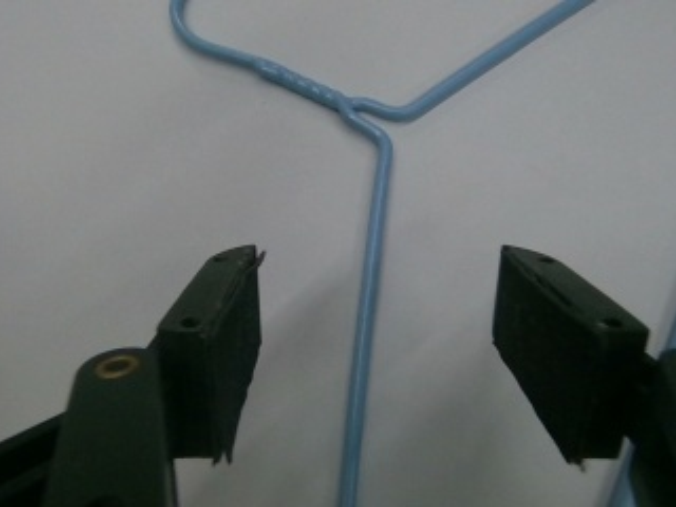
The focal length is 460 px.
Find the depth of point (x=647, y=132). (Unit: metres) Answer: Roughly 0.149 metres.
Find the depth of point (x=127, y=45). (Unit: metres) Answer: Roughly 0.165 metres.
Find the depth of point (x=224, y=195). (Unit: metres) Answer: Roughly 0.145 metres.
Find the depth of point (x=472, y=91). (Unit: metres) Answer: Roughly 0.155 metres.
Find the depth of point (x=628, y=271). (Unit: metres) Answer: Roughly 0.133 metres.
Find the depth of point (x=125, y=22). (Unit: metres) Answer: Roughly 0.169 metres.
